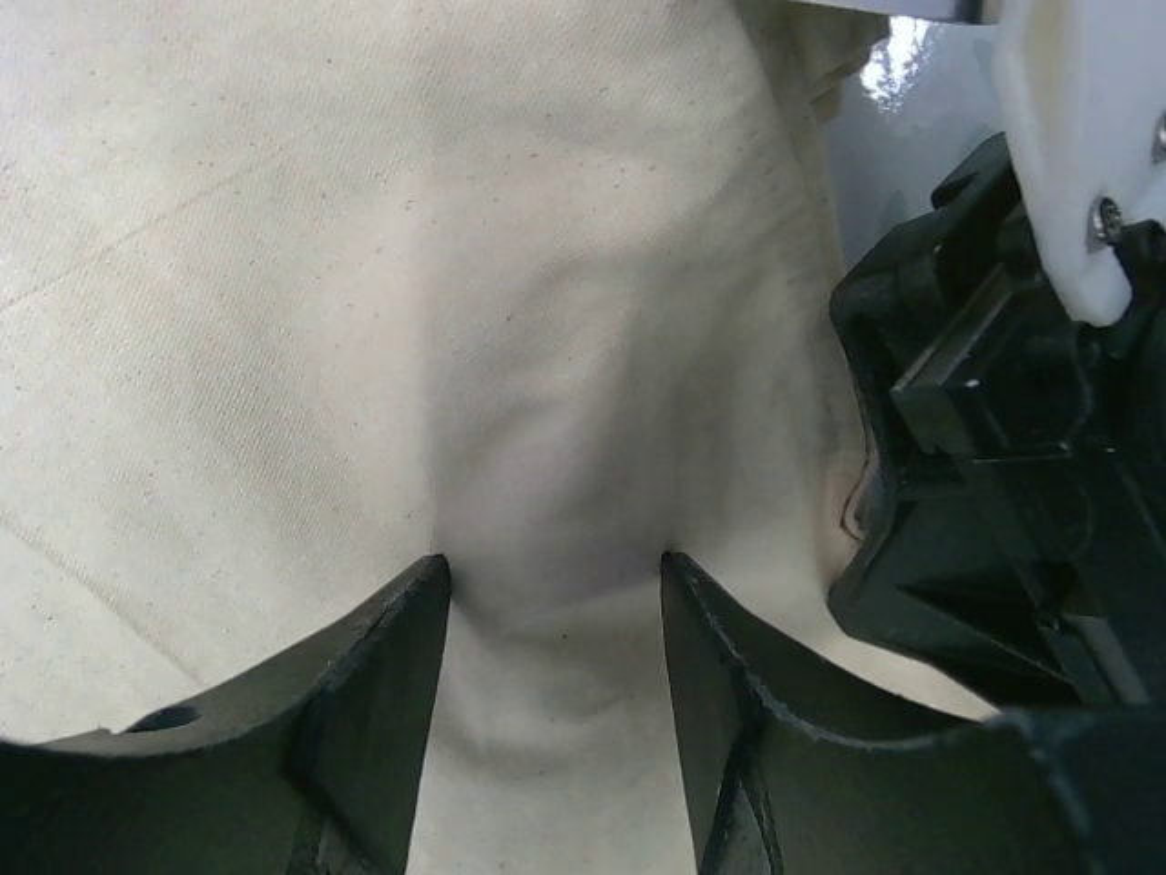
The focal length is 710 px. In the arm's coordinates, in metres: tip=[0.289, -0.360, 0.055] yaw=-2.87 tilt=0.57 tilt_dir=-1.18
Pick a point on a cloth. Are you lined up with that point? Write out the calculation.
Cloth: at (367, 274)
Going straight down, the gripper lands at: (559, 548)
Offset right in the picture ≈ -0.034 m
Offset up in the picture ≈ 0.058 m
Picture right, in the arm's axes = (cos(yaw), sin(yaw)) = (cos(-2.87), sin(-2.87)) = (-0.963, -0.268)
Picture up, in the arm's axes = (-sin(yaw), cos(yaw)) = (0.268, -0.963)
Move = offset right × picture right + offset up × picture up = -0.034 × (-0.963, -0.268) + 0.058 × (0.268, -0.963) = (0.048, -0.047) m
Goal = tip + move = (0.289, -0.360) + (0.048, -0.047) = (0.337, -0.407) m
Length of the move = √(0.048² + (-0.047)²) = 0.067 m
Lined up (within 0.02 m)? 0.067 ≥ 0.02, so no
